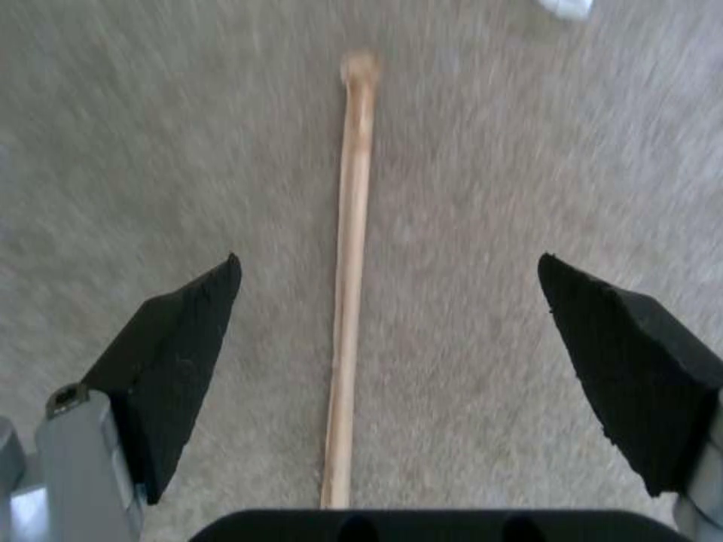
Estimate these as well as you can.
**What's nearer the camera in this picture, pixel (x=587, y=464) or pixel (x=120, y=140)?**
Pixel (x=120, y=140)

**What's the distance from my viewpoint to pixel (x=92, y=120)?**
20.8 cm

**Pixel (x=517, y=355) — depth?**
24.2 cm

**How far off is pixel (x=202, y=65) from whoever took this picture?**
21.7 cm

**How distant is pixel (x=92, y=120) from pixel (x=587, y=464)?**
35.3 cm

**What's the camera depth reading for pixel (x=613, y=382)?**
9.2 cm

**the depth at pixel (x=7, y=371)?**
20.0 cm

